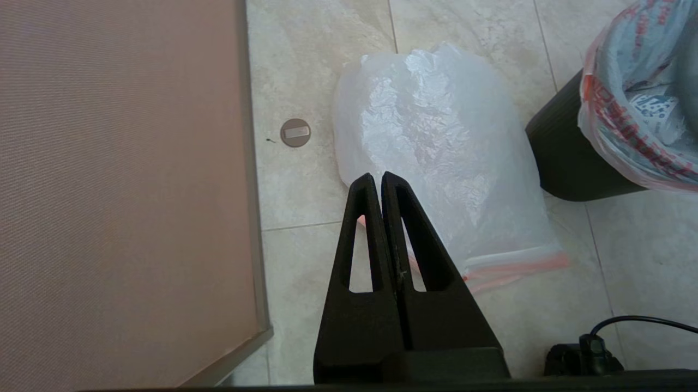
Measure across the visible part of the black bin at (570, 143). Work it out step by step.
True size ≈ 17.8 cm
Endpoints: (548, 102), (599, 198)
Size in pixels = √((599 − 548)² + (198 − 102)²) = 109 px
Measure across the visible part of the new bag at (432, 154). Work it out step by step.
True size ≈ 42.1 cm
Endpoints: (401, 54), (476, 291)
Size in pixels = √((476 − 401)² + (291 − 54)²) = 249 px
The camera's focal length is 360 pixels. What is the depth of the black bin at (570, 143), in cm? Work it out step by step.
Depth = focal length × true size ÷ size in pixels = 360 × 17.8 ÷ 109 = 58.8 cm
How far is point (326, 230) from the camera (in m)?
0.657
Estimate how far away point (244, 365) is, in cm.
61.3
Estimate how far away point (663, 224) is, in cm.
65.3
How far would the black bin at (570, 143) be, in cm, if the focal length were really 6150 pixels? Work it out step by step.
Depth = focal length × true size ÷ size in pixels = 6150 × 17.8 ÷ 109 = 1004.3 cm
